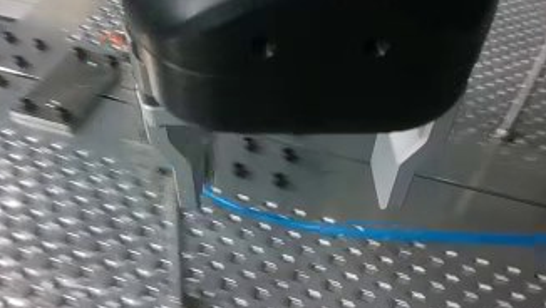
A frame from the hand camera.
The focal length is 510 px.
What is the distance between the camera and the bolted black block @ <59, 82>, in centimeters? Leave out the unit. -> 41.2
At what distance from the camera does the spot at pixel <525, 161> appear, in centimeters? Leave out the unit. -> 41.6
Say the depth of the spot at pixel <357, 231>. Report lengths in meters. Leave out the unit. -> 0.340
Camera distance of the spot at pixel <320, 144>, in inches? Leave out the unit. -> 15.8
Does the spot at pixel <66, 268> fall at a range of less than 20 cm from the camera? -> No.
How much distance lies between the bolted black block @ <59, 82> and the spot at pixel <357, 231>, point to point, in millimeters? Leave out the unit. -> 266
